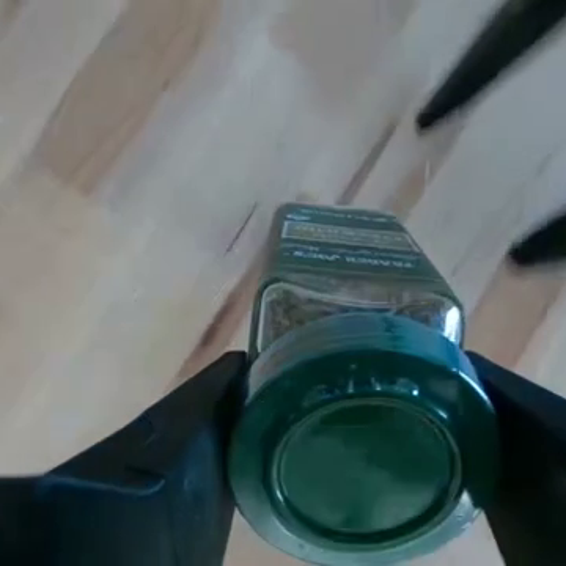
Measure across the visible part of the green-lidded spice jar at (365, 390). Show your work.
True span ≈ 3.7 cm
Opposite edges: (250, 371), (492, 411)
Span in pixels = √((492 - 250)² + (411 - 371)²) = 245 px
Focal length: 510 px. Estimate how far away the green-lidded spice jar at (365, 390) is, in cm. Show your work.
Distance = focal length × true span / span in pixels = 510 × 3.7 / 245 = 7.7 cm
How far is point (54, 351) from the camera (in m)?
0.188
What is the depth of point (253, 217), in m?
0.196
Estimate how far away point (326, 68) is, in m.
0.198
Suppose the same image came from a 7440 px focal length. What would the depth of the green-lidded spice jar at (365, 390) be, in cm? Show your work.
Distance = focal length × true span / span in pixels = 7440 × 3.7 / 245 = 112.4 cm
